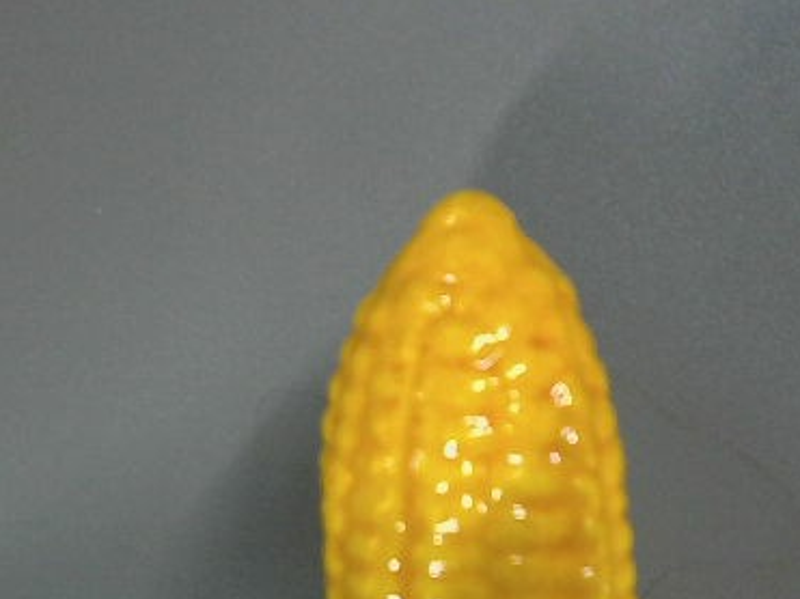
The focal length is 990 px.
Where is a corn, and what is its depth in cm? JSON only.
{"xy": [479, 572], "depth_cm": 12.4}
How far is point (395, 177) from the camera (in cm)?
19.2
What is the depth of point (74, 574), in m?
0.207
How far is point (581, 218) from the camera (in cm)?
18.9
